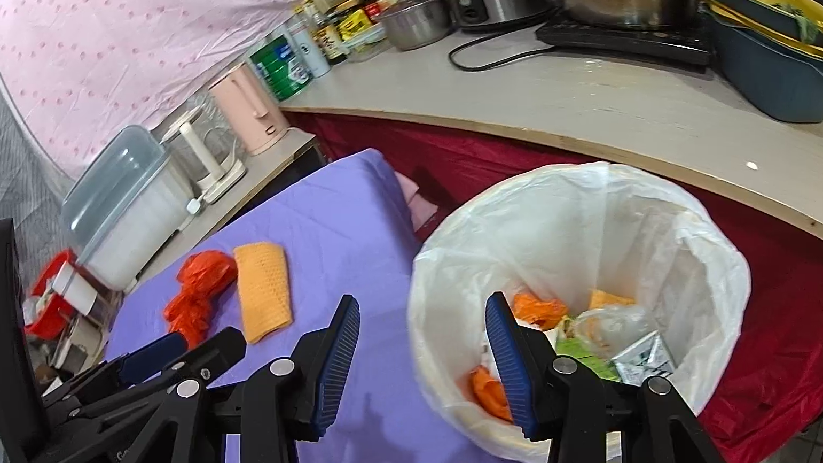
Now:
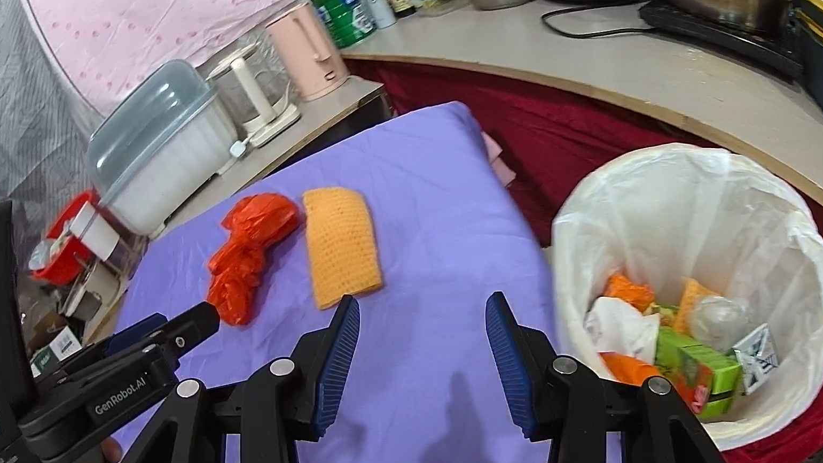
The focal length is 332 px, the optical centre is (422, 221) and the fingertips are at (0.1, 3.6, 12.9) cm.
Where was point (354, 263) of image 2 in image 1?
[270, 305]
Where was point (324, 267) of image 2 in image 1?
[249, 310]
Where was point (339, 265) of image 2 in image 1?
[260, 308]
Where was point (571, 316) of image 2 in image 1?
[420, 350]
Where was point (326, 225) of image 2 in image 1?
[251, 275]
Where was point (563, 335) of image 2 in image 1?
[416, 367]
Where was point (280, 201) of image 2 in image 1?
[217, 257]
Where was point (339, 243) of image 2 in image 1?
[260, 290]
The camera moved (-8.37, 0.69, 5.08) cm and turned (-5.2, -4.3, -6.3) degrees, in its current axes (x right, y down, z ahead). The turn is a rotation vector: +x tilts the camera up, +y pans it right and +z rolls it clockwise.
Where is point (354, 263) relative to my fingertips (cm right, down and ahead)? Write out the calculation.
In image 1: (270, 305)
Lens distortion: too large to triangulate
Estimated depth ≈ 28.4 cm
Right of the camera ≈ -6.0 cm
Down from the camera ≈ 3.7 cm
Offset = (right, down, depth) - fingertips = (-6.0, 3.7, 28.4) - (0.1, 3.6, 12.9) = (-6.1, 0.1, 15.5) cm
Between the fingers? no
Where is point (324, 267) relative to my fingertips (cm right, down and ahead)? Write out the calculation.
In image 1: (249, 310)
Lens distortion: too large to triangulate
Estimated depth ≈ 29.0 cm
Right of the camera ≈ -8.9 cm
Down from the camera ≈ 4.1 cm
Offset = (right, down, depth) - fingertips = (-8.9, 4.1, 29.0) - (0.1, 3.6, 12.9) = (-9.0, 0.5, 16.1) cm
Between the fingers? no
